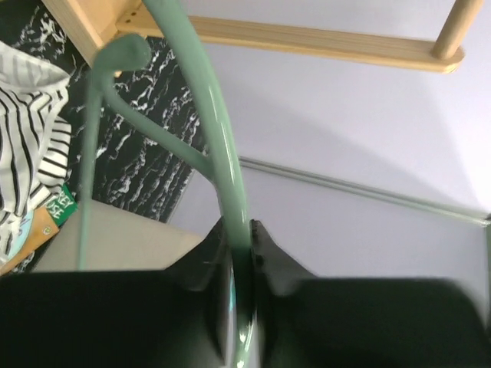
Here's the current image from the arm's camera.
The side-to-side move that centers the gripper on the striped garment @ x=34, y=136 is 29.5 centimetres left.
The depth at the striped garment is 41.2 centimetres.
